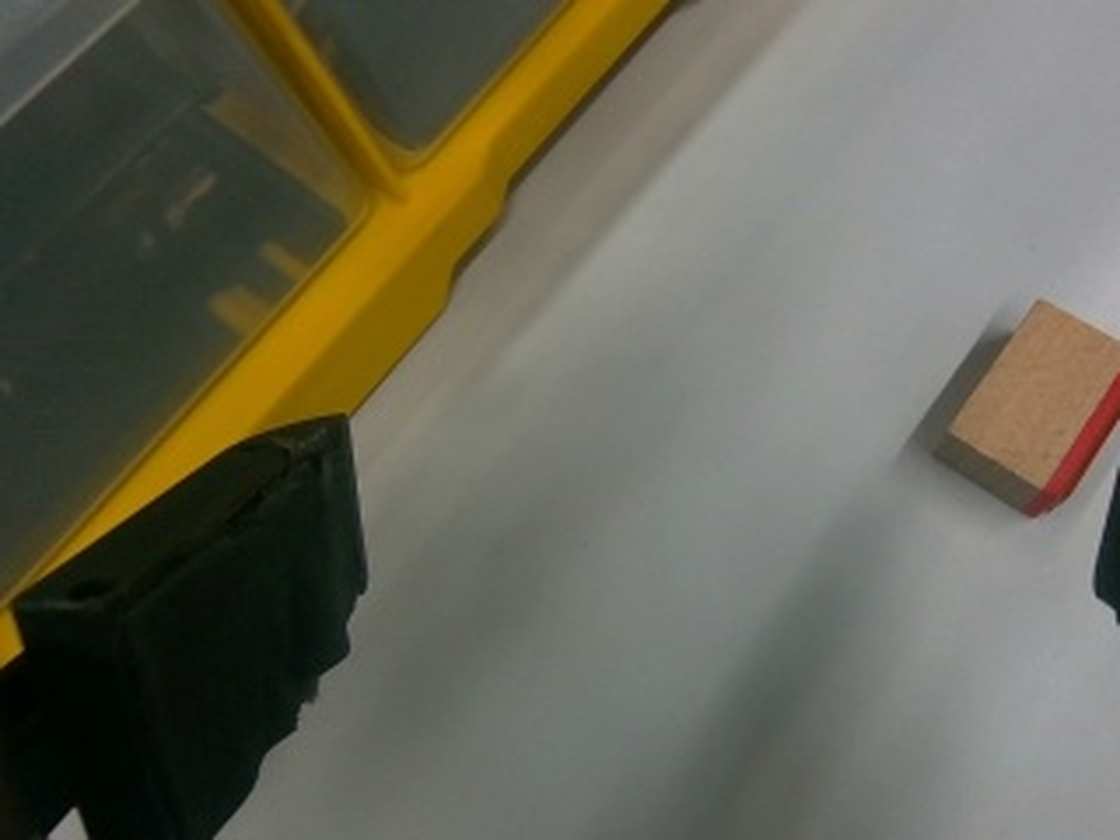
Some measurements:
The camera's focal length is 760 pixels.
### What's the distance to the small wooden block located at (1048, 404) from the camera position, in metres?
0.144 metres

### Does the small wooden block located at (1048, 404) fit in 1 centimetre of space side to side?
no

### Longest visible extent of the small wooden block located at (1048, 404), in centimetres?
3.7 centimetres

